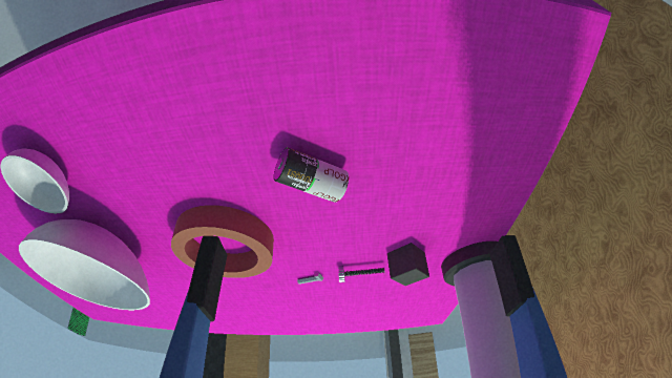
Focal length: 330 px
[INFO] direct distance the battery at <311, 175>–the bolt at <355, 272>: 0.19 metres
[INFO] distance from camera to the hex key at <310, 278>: 0.40 metres
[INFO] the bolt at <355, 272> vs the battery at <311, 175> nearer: The battery
